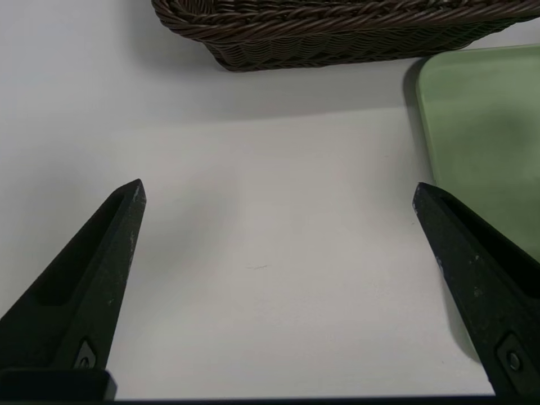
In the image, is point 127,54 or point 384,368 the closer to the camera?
point 384,368

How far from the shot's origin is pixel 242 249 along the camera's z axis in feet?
0.96

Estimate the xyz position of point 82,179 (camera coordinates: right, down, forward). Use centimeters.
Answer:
(-16.3, -2.0, 30.7)

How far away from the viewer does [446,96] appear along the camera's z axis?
0.33m

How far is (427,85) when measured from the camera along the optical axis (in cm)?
33.1

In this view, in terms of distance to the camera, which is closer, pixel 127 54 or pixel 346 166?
pixel 346 166

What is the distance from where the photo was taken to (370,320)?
11.02 inches

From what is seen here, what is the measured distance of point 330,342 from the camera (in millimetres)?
275

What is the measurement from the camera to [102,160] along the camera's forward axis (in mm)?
312

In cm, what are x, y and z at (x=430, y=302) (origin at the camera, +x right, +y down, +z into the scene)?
(12.3, 7.7, 28.4)

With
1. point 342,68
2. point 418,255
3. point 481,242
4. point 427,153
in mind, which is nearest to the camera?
point 481,242

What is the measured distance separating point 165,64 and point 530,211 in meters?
0.34

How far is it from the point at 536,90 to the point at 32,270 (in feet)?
1.51

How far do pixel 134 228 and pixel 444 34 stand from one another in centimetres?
28.8

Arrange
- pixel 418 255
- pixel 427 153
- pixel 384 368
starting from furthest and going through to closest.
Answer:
1. pixel 427 153
2. pixel 418 255
3. pixel 384 368

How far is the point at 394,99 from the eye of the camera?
1.086 ft

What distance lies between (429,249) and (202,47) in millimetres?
271

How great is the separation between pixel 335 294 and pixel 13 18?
1.339ft

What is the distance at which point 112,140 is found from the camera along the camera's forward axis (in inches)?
12.48

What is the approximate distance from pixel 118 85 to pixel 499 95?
0.35 m

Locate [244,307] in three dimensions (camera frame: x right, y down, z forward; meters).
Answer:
(-0.020, 0.082, 0.281)

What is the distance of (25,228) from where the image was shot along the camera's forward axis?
295 mm
